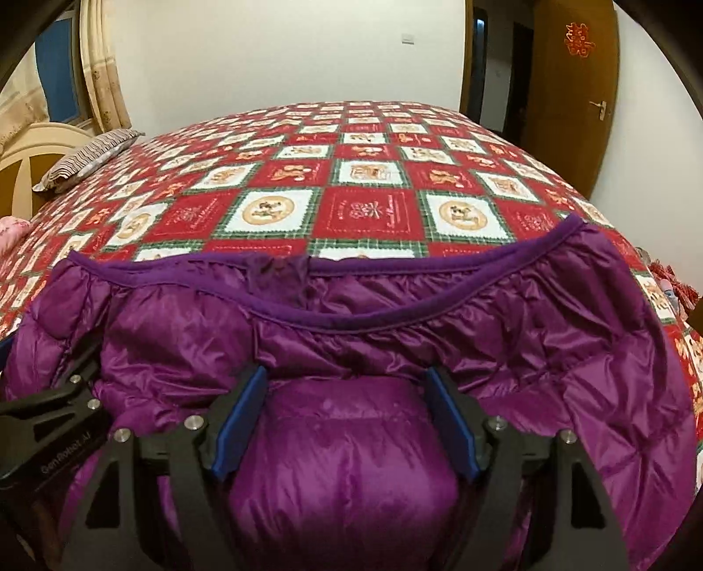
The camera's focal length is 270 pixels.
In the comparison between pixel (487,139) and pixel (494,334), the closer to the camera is pixel (494,334).
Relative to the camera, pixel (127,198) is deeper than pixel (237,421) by 27.5 cm.
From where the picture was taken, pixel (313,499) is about 6.7 cm away.
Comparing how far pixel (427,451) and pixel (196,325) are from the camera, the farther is pixel (196,325).
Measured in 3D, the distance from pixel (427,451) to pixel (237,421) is 6.3 cm.
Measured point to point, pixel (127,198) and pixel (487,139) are 74.7 cm apart.
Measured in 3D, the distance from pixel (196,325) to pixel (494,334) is 13.7 cm.
